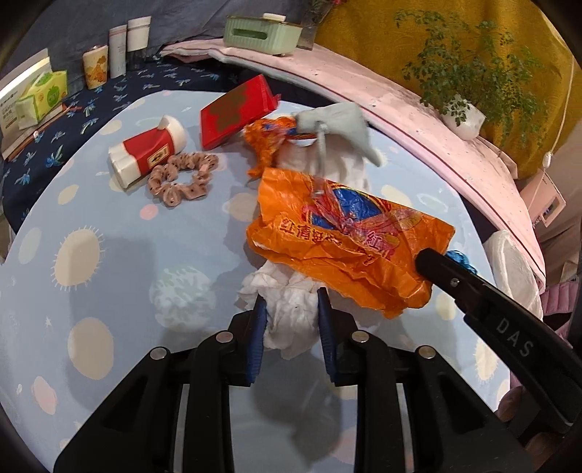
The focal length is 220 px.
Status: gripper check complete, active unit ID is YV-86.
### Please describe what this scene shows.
A black gripper is reaching over a table with a light blue dotted covering, where wrappers, crumpled material and other small items are scattered. Cups, boxes and a green container stand farther back, and a leafy plant in a white pot is at the upper right.

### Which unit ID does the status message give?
The active unit ID is YV-86.

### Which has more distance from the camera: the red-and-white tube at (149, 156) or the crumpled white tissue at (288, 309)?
It's the red-and-white tube.

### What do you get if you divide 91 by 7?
Dividing 91 by 7 gives 13.

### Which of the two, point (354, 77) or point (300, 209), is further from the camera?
I think point (354, 77).

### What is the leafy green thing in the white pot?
It is a potted plant.

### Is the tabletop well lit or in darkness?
Well lit.

